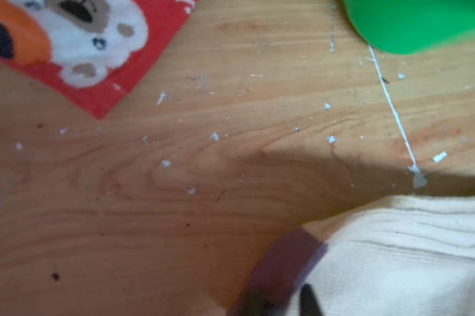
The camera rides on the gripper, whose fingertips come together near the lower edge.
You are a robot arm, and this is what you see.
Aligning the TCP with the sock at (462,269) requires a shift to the right.
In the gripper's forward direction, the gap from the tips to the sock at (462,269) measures 1.5 inches.
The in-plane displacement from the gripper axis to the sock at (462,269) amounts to 4.1 inches right and 1.2 inches down.
